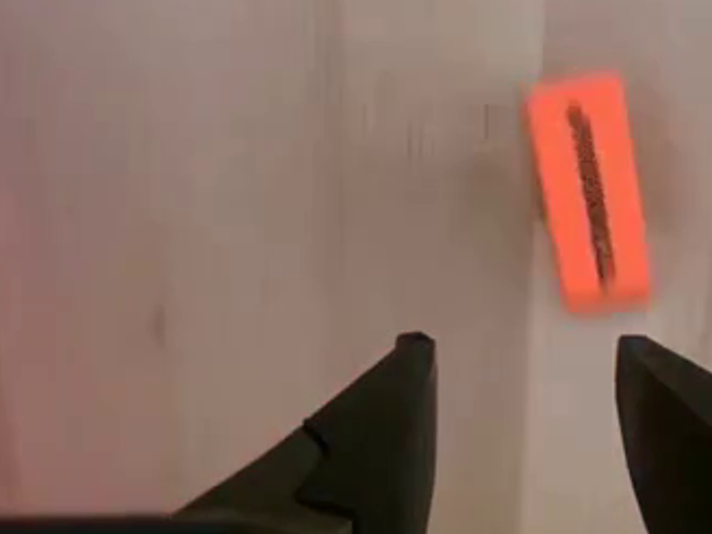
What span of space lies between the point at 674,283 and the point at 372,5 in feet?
0.323

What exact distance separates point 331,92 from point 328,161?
0.016 metres

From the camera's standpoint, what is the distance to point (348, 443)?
0.235 ft

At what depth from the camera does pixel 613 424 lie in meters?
0.180

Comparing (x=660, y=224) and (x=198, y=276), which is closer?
(x=660, y=224)

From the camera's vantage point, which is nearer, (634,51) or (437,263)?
(634,51)

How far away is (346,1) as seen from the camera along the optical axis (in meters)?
0.160

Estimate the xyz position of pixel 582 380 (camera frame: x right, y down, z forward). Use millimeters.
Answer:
(59, 30, 177)

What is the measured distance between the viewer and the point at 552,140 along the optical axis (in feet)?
0.493

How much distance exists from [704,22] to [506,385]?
0.100 m

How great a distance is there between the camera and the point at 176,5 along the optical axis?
167mm

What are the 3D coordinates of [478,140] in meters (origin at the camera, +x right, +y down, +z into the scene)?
(0.029, -0.030, 0.164)

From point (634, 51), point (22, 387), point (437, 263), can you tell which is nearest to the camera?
point (634, 51)

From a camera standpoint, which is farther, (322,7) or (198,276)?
(198,276)

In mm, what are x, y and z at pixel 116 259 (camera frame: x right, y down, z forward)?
(-59, -2, 188)

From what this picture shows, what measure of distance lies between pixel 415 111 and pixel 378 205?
2.4cm

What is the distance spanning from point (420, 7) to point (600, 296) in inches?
3.08

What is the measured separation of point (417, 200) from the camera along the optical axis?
171mm

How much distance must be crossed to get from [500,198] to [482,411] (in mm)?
57

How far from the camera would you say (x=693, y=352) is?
17.0cm

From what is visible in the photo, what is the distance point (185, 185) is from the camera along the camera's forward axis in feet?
0.588

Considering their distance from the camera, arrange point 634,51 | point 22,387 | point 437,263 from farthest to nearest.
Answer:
point 22,387 > point 437,263 > point 634,51

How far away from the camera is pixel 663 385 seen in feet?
0.266
